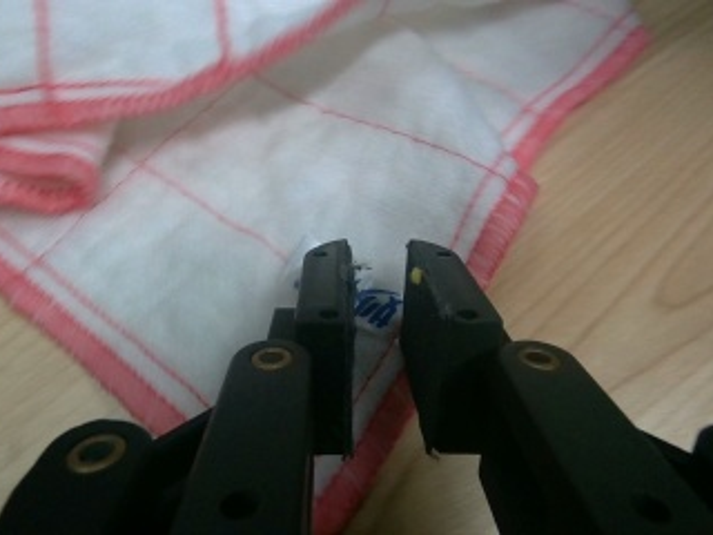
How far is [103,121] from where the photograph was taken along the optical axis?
4.68 inches

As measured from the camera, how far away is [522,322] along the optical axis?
0.112 metres

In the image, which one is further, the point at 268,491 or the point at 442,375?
the point at 442,375

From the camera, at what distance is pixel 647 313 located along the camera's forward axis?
0.114m

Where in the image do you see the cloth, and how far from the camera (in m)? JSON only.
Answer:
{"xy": [228, 168], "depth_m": 0.119}

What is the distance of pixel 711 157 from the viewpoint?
0.137 m

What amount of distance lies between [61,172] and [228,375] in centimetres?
8.6

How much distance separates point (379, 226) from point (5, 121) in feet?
0.310

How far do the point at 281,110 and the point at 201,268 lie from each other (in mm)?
48

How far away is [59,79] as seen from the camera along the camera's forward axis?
4.43 inches

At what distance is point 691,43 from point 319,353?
16.7 cm

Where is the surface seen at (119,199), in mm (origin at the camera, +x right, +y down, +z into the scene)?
(-63, -18, 125)

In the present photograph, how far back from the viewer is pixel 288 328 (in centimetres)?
8.1

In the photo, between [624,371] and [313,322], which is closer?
[313,322]

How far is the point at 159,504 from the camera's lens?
0.057 meters

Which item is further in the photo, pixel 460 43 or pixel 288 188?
pixel 460 43

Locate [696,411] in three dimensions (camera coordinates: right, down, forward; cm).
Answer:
(7.1, 3.0, 10.4)

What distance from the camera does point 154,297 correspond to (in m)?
0.113
